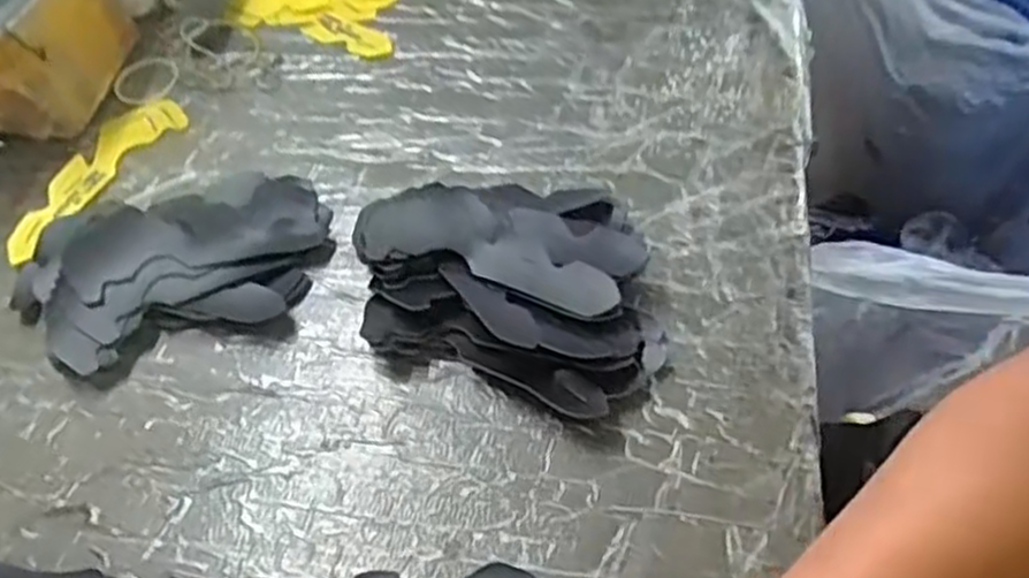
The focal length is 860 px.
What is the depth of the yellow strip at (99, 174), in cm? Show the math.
Endpoints: (6, 243), (174, 101)
Real span ≈ 14.6 cm
Span in the image = √((174 - 6)² + (243 - 101)²) = 220 px
Depth = focal length · real span / span in the image = 860 · 14.6 / 220 = 57.1 cm
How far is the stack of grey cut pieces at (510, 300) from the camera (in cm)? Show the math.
Endpoints: (361, 332), (664, 334)
Real span ≈ 16.9 cm
Span in the image = √((664 - 361)² + (334 - 332)²) = 303 px
Depth = focal length · real span / span in the image = 860 · 16.9 / 303 = 48.0 cm
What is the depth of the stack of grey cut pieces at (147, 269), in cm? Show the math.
Endpoints: (14, 310), (333, 212)
Real span ≈ 19.4 cm
Span in the image = √((333 - 14)² + (310 - 212)²) = 334 px
Depth = focal length · real span / span in the image = 860 · 19.4 / 334 = 50.0 cm
